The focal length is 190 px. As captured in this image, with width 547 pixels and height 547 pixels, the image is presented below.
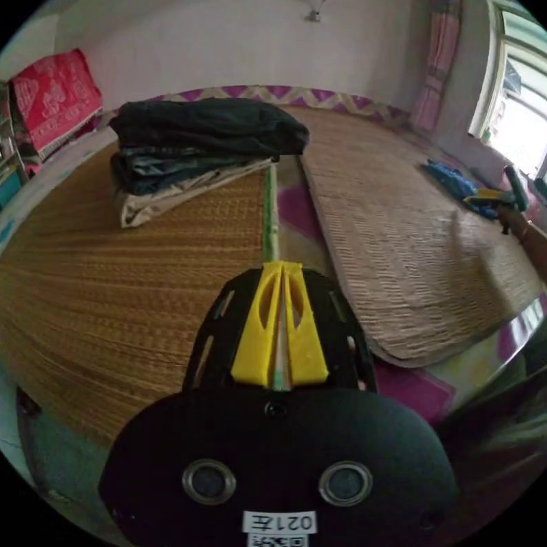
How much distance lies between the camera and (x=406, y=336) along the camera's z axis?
28.1 centimetres

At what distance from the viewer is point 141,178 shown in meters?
0.376

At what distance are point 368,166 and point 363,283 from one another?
24.73 inches

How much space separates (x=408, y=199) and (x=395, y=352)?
22.11 inches

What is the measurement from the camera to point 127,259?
13.98 inches

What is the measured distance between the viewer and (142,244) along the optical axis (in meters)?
0.380

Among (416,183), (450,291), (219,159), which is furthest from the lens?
(416,183)

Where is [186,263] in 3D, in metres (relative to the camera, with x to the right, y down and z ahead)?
(-0.167, -0.017, 0.354)

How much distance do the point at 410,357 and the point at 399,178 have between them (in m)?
0.733

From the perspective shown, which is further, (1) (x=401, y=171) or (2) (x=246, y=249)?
(1) (x=401, y=171)

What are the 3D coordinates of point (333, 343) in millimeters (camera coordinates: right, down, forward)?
(24, 28, 73)

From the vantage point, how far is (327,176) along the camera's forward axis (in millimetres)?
589

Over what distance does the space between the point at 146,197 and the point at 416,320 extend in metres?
0.656

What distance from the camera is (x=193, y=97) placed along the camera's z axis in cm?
156.9

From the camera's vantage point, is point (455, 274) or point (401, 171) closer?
point (455, 274)

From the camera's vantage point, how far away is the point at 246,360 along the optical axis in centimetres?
6.9

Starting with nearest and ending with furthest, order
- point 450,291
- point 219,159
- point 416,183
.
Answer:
point 450,291 < point 219,159 < point 416,183

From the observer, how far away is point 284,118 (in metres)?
0.459

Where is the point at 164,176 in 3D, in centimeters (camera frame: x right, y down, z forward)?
(-27.9, -23.8, 41.0)

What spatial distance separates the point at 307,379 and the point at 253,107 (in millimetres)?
660

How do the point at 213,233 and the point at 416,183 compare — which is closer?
the point at 213,233

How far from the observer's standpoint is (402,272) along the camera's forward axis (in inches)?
14.39
